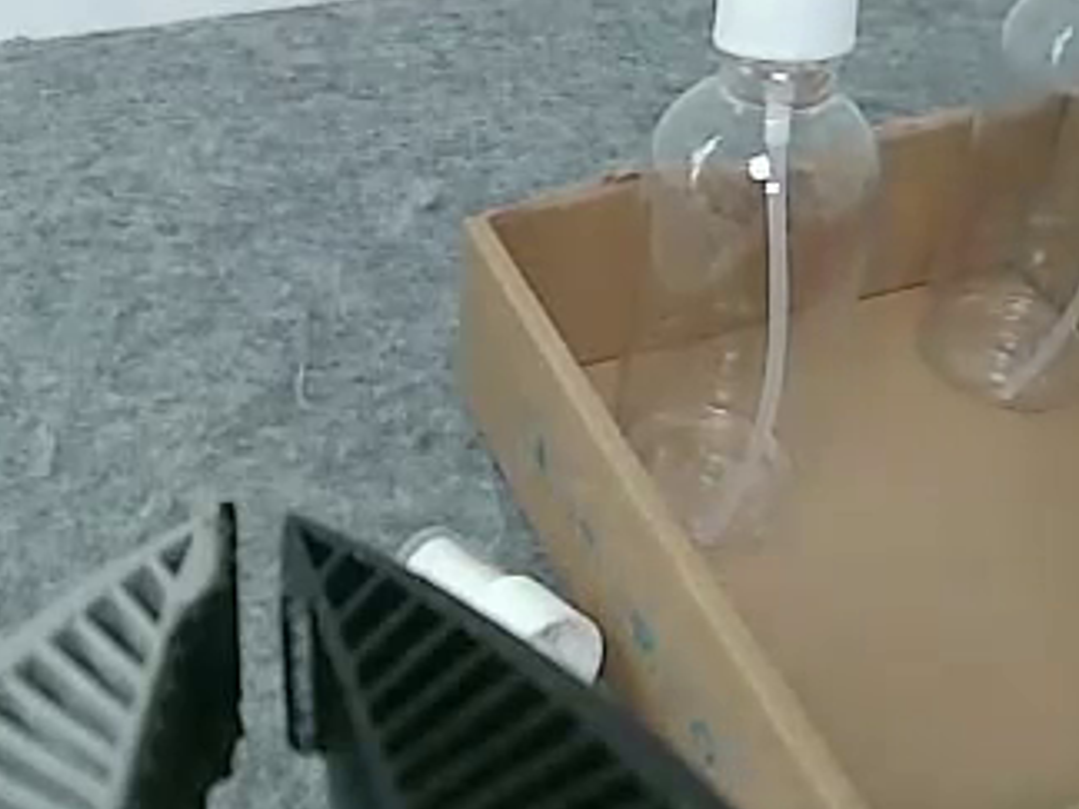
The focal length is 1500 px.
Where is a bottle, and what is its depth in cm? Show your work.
Position in the image: (764, 158)
Edge pixels: (651, 153), (874, 192)
Size in the image = √((874 − 651)² + (192 − 153)²) = 226 px
Physical size ≈ 5.0 cm
Distance = focal length × physical size ÷ size in the image = 1500 × 5.0 ÷ 226 = 33.2 cm
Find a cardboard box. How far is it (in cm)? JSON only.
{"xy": [1060, 670], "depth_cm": 35.2}
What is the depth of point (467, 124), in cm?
53.0
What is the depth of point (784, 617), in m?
0.364
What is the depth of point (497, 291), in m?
0.372
